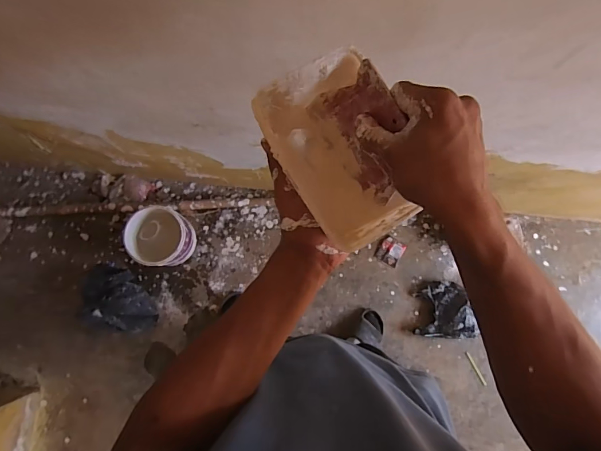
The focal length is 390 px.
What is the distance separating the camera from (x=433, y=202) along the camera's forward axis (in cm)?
29.6

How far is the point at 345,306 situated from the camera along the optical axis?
1.338 meters

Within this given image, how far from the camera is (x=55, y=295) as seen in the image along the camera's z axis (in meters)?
1.302

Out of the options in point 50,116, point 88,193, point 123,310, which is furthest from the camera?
point 88,193

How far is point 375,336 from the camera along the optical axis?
128.2 centimetres

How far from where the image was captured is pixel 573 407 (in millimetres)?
272

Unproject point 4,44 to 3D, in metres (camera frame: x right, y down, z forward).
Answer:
(-0.435, -0.266, 0.578)

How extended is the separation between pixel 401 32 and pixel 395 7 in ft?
0.148

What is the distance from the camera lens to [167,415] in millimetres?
322

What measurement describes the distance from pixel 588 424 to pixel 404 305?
1.084 m

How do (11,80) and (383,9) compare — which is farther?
(11,80)

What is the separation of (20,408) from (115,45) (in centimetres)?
113.9

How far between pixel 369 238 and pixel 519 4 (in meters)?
0.298

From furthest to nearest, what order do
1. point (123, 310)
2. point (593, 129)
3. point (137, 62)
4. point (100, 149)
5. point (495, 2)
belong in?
1. point (123, 310)
2. point (100, 149)
3. point (593, 129)
4. point (137, 62)
5. point (495, 2)

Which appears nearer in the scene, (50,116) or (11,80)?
(11,80)

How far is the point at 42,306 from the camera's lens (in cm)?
129.3

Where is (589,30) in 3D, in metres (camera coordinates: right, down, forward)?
(0.328, -0.221, 0.430)

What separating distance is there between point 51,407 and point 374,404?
127.8cm

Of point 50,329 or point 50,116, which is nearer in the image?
point 50,116

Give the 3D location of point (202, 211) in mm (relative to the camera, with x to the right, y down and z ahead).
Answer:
(-338, -48, 1352)

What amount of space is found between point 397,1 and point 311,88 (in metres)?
0.145

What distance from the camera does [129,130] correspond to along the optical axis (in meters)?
0.894

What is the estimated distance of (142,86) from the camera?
2.239ft
